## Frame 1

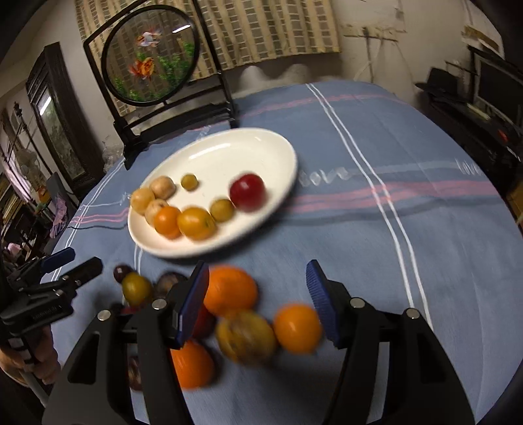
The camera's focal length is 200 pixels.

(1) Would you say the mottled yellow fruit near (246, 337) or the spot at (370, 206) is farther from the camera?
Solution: the spot at (370, 206)
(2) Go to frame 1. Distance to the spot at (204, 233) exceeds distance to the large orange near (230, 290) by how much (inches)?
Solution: 2.6in
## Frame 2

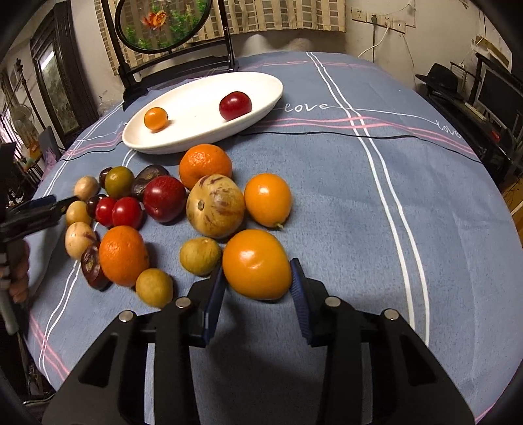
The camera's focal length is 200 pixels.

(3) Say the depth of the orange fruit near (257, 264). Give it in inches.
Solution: 3.8in
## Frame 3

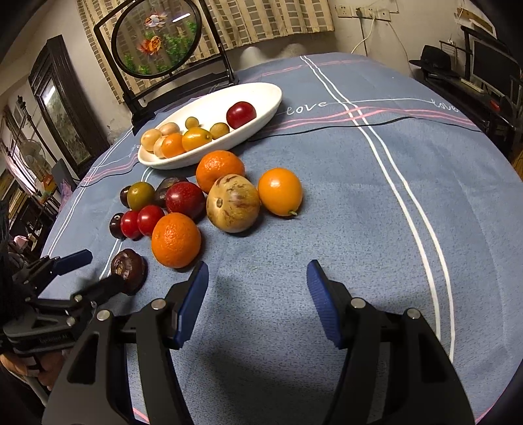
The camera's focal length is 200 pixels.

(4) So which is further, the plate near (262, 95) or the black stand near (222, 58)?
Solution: the black stand
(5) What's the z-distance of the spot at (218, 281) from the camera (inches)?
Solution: 5.4in
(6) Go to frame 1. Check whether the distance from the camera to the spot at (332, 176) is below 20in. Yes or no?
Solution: yes
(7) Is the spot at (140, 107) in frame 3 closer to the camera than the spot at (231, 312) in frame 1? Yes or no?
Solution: no
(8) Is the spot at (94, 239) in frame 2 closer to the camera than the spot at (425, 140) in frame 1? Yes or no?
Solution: yes
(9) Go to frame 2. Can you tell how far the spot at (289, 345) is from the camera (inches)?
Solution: 3.9in
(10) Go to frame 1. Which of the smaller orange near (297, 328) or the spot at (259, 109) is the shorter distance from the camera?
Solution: the smaller orange near (297, 328)
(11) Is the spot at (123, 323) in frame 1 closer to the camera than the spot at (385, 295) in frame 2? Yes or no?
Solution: yes
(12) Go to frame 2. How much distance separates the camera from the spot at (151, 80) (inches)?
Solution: 17.8in
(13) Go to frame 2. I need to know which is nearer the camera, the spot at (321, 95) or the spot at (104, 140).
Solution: the spot at (321, 95)
